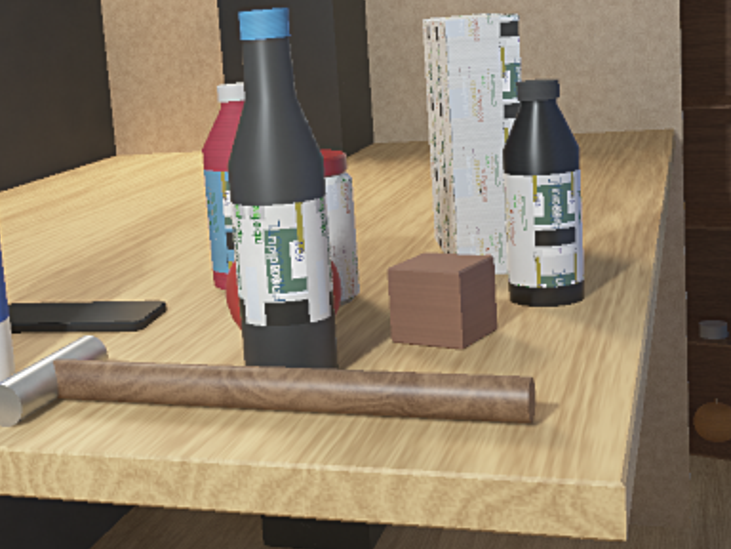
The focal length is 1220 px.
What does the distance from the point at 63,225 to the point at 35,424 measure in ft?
2.48

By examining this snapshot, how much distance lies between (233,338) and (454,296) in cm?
17.0

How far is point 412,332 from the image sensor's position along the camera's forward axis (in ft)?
2.76

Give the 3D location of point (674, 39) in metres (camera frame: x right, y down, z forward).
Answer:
(0.459, -0.354, 1.918)

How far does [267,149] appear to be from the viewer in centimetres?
73.4

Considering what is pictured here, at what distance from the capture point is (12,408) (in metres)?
0.71

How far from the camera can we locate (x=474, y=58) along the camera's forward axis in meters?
1.00

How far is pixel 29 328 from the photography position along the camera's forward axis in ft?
3.06

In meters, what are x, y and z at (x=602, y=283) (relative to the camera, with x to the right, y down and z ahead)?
(0.181, 0.006, 0.989)

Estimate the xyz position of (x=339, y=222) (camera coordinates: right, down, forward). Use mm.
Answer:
(-20, -40, 944)

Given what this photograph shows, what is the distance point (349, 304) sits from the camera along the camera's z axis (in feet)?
3.18

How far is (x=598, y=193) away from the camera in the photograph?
140.6 cm

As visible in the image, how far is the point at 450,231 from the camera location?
1.07 m

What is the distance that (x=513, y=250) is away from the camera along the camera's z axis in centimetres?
93.0
